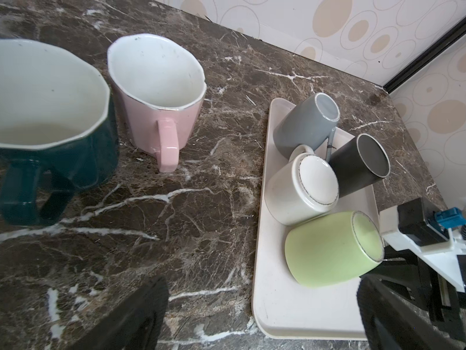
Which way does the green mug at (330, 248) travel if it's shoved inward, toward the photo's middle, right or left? left
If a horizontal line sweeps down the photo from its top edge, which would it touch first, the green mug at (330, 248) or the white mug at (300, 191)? the white mug
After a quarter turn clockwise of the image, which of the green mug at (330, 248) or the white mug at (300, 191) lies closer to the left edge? the green mug
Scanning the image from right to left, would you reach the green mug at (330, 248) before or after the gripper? before
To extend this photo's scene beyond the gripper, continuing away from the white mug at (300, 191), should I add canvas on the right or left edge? left
